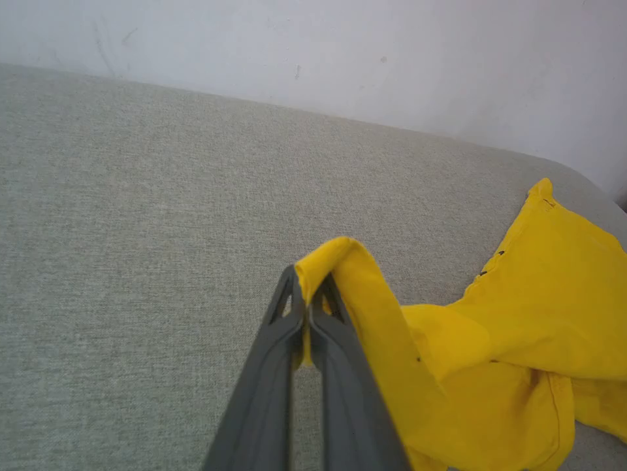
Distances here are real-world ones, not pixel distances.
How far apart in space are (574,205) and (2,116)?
1.980ft

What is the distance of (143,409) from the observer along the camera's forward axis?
143mm

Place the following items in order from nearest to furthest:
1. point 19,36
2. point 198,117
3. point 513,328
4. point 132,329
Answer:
1. point 132,329
2. point 513,328
3. point 198,117
4. point 19,36

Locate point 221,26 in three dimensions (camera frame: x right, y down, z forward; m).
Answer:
(-0.121, -0.274, 0.414)

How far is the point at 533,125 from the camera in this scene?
2.115ft

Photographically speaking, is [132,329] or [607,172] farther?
[607,172]

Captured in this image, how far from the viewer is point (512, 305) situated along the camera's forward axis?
22.9cm

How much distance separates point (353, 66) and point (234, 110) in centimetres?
24.8

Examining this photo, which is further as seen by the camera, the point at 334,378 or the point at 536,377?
the point at 536,377

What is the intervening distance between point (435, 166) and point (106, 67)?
17.65 inches

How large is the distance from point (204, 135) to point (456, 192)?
249 mm

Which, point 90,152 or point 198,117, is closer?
point 90,152

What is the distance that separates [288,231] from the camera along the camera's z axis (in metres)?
0.227

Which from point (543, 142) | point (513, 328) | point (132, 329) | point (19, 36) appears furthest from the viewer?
point (543, 142)

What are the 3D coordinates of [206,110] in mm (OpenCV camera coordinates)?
(-107, -124, 318)

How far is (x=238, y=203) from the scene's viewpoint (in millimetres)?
232

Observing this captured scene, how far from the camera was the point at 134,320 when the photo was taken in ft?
0.536

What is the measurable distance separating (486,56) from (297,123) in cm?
38.4

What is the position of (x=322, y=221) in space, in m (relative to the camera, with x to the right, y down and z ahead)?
(0.006, -0.010, 0.242)

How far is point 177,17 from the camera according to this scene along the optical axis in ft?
1.299

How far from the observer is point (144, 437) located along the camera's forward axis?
13.8 cm

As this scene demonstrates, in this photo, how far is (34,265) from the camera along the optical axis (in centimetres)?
16.7

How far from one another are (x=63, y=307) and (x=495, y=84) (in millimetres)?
666
